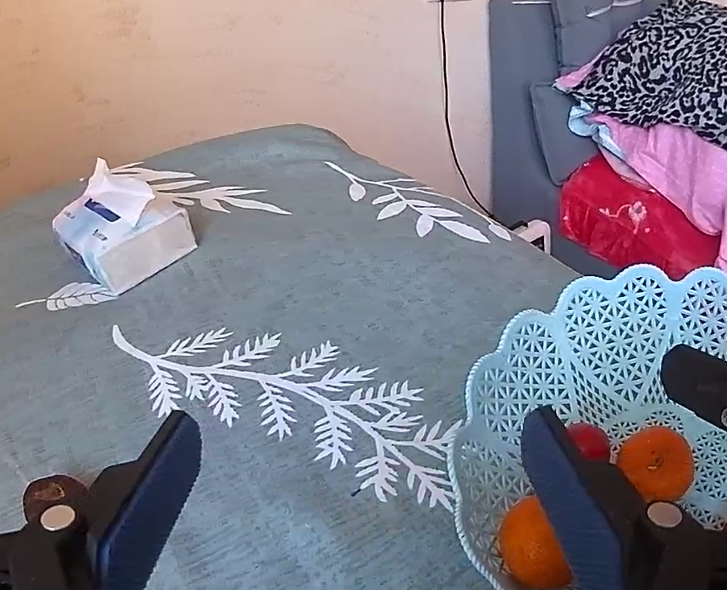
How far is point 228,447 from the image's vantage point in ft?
0.850

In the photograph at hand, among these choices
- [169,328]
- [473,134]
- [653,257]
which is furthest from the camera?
[473,134]

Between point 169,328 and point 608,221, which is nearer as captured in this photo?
point 169,328

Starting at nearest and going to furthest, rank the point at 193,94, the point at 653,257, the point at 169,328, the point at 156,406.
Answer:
the point at 156,406 → the point at 169,328 → the point at 193,94 → the point at 653,257

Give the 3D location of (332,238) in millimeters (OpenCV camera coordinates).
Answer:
(-27, -49, 425)

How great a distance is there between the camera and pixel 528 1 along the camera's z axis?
4.388 feet

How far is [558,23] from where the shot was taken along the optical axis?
1326 millimetres

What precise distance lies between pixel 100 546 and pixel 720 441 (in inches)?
10.89

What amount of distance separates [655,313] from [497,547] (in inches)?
6.49

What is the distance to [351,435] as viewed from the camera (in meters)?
0.263

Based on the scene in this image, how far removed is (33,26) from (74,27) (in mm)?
102

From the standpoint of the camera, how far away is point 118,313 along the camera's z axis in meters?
0.358

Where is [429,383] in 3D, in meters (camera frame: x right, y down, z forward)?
(0.039, 0.053, 0.290)

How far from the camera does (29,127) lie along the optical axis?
35.80 inches

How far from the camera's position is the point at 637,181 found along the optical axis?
1.241 meters

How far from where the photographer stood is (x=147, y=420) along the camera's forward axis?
0.276 meters

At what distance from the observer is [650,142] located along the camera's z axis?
1.150 meters

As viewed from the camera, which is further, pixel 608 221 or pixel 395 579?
pixel 608 221

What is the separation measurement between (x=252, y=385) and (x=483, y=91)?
4.952 ft

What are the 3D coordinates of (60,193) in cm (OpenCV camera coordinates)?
(-36.5, -12.0, 50.8)

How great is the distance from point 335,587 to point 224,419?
0.122 metres

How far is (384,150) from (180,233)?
1.132m
